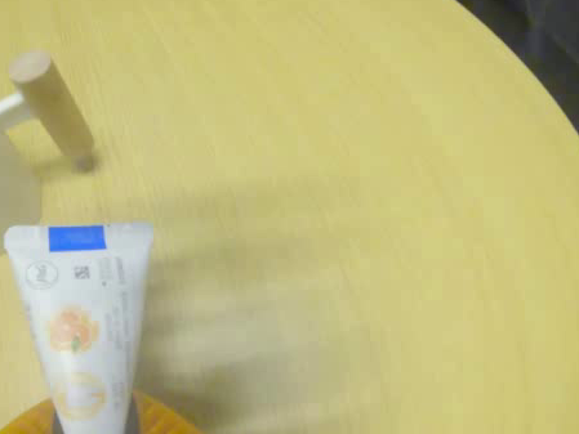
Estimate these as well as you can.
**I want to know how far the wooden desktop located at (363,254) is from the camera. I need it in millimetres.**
Roughly 252 mm.

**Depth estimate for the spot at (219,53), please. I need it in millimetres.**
About 296 mm.

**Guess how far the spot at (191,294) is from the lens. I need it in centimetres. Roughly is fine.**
Somewhere near 22 cm.

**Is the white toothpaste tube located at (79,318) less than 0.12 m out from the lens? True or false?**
True

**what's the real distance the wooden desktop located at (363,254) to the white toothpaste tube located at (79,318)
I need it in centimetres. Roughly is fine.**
It's about 19 cm.

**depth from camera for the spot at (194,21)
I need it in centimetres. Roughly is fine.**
It's about 31 cm away.

